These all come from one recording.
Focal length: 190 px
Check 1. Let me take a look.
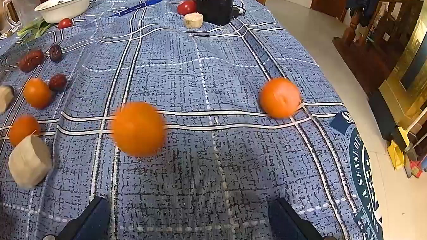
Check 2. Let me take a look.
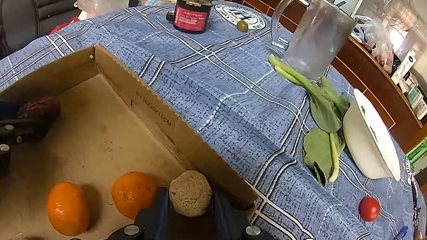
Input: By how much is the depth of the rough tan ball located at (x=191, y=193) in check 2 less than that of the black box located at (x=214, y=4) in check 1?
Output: 10.8 centimeters
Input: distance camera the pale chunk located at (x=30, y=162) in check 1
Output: 10.0 centimeters
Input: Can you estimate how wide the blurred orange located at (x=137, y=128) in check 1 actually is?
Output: 3.3 centimeters
